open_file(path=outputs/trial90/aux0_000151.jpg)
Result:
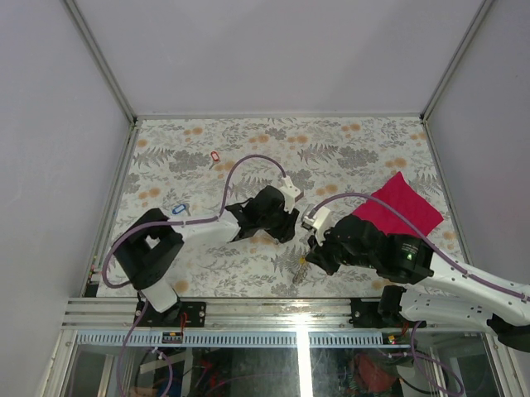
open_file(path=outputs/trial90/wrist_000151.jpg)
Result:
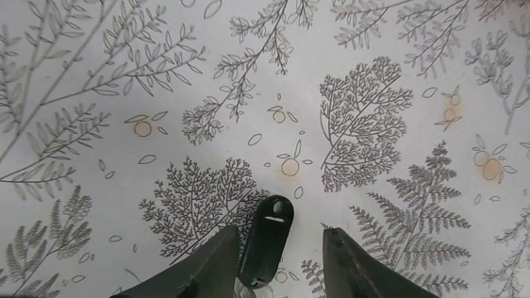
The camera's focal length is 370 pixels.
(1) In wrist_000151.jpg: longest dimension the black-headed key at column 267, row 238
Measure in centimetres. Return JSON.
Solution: {"result_cm": 4.7}
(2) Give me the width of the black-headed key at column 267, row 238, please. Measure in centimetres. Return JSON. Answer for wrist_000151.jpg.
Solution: {"result_cm": 1.8}
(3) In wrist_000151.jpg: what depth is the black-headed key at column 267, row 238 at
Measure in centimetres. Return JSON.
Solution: {"result_cm": 17.8}
